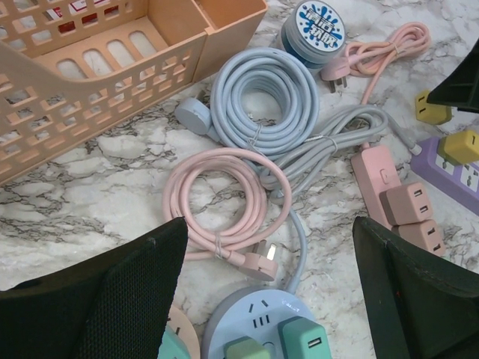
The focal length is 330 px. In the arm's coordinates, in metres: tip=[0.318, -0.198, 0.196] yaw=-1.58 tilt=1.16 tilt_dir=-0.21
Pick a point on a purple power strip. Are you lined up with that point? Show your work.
Purple power strip: pixel (469, 179)
Where the gripper would land, going straight down: (200, 243)
Gap right in the picture: about 0.361 m
Gap up in the picture: about 0.095 m
Picture right, in the arm's axes = (cos(yaw), sin(yaw)) = (cos(-1.58), sin(-1.58)) = (-0.009, -1.000)
Picture up, in the arm's axes = (-sin(yaw), cos(yaw)) = (1.000, -0.009)
Move = gap right * picture right + gap up * picture up = 0.361 * (-0.009, -1.000) + 0.095 * (1.000, -0.009) = (0.092, -0.362) m
New position = tip + move = (0.318, -0.198) + (0.092, -0.362) = (0.410, -0.560) m
Length of the move = sqrt(0.092^2 + (-0.362)^2) = 0.374 m
Lined up (within 0.02 m)? 0.374 >= 0.02, so no
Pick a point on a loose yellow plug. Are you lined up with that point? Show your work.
Loose yellow plug: pixel (431, 110)
Where the gripper would land, going straight down: (200, 243)
Gap right in the picture: about 0.307 m
Gap up in the picture: about 0.191 m
Picture right, in the arm's axes = (cos(yaw), sin(yaw)) = (cos(-1.58), sin(-1.58)) = (-0.009, -1.000)
Picture up, in the arm's axes = (-sin(yaw), cos(yaw)) = (1.000, -0.009)
Move = gap right * picture right + gap up * picture up = 0.307 * (-0.009, -1.000) + 0.191 * (1.000, -0.009) = (0.188, -0.309) m
New position = tip + move = (0.318, -0.198) + (0.188, -0.309) = (0.506, -0.507) m
Length of the move = sqrt(0.188^2 + (-0.309)^2) = 0.362 m
Lined up (within 0.02 m)? 0.362 >= 0.02, so no
